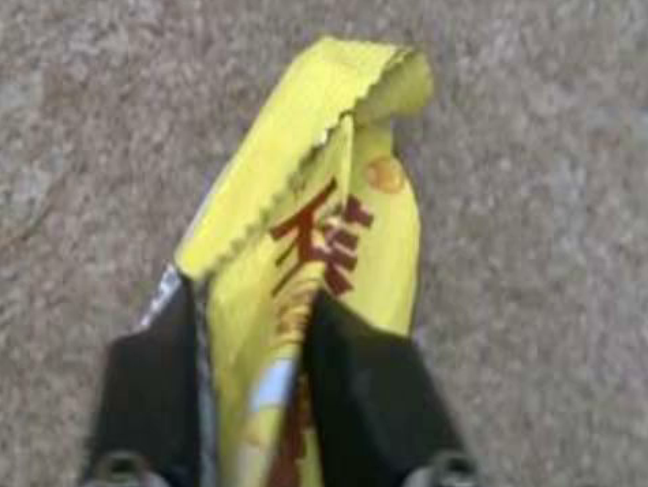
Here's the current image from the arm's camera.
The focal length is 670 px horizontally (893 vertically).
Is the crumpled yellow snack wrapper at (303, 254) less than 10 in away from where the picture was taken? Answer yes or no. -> yes
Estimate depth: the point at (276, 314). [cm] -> 12.9
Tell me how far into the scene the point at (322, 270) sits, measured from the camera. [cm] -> 13.1
